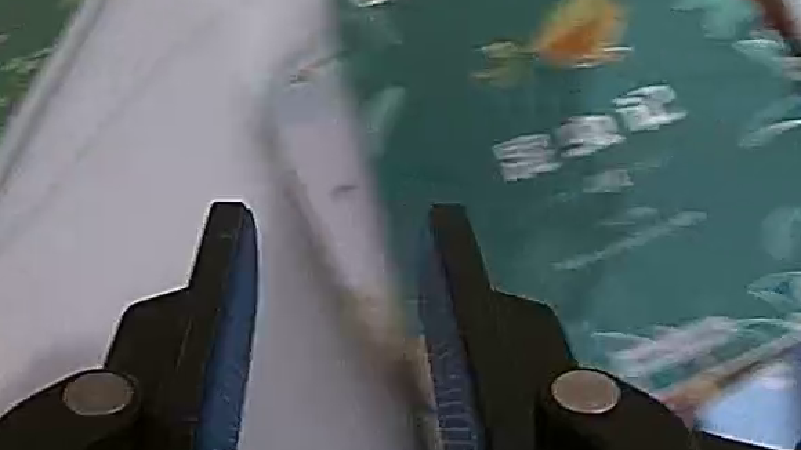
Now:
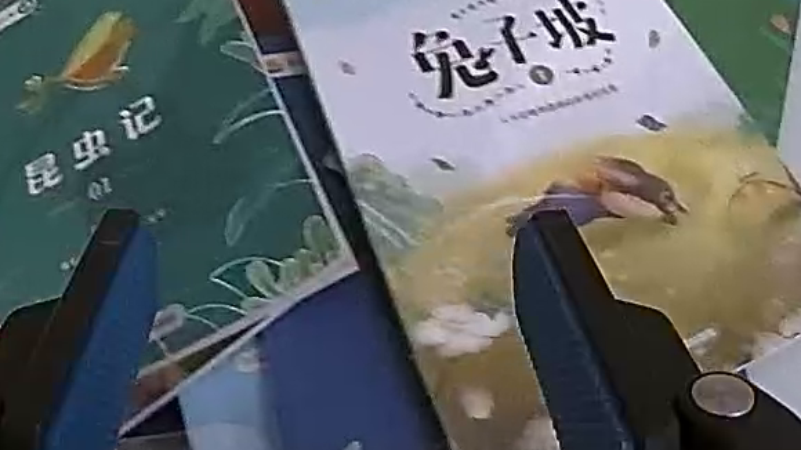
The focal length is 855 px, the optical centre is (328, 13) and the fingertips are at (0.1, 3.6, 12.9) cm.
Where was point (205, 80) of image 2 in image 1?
[721, 77]
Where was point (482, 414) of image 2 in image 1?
out of view
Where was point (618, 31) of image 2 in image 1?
out of view
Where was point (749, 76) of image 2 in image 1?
out of view
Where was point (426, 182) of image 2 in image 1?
out of view
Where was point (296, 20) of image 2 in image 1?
out of view
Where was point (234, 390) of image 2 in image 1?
[759, 404]
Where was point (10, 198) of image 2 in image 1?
[478, 179]
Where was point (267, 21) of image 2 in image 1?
[770, 22]
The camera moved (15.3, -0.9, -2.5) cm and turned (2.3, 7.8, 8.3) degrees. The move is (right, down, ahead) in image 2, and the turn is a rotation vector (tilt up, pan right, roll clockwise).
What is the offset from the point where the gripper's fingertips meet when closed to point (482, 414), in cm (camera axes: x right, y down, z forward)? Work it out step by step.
Match in image 1: out of view, so can't triangulate
Depth ≈ 23.5 cm
Right of the camera ≈ 4.6 cm
Down from the camera ≈ 12.1 cm
From the fingertips = (right, down, depth) - fingertips = (4.6, 12.1, 23.5) - (0.1, 3.6, 12.9) = (4.5, 8.5, 10.6) cm
Would closing now pinch that exact spot? no
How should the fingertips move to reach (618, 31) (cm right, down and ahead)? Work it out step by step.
Match in image 1: out of view, so can't triangulate
Depth ≈ 33.9 cm
Right of the camera ≈ 11.9 cm
Down from the camera ≈ 0.7 cm
From the fingertips = (right, down, depth) - fingertips = (11.9, 0.7, 33.9) - (0.1, 3.6, 12.9) = (11.8, -2.9, 21.0) cm
Would closing now pinch that exact spot? no
